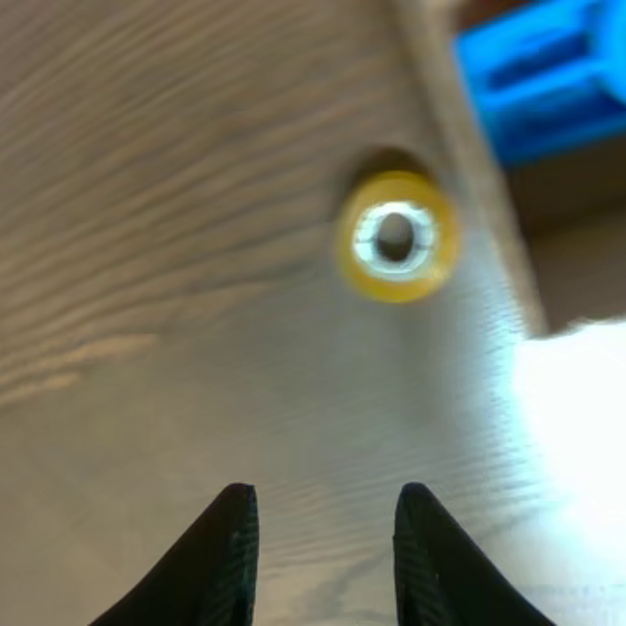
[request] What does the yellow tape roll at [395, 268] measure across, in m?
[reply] approx. 0.054 m
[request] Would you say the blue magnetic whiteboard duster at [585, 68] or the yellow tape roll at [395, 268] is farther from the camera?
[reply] the yellow tape roll
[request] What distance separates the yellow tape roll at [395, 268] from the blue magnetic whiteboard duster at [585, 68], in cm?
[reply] approx. 10.6 cm
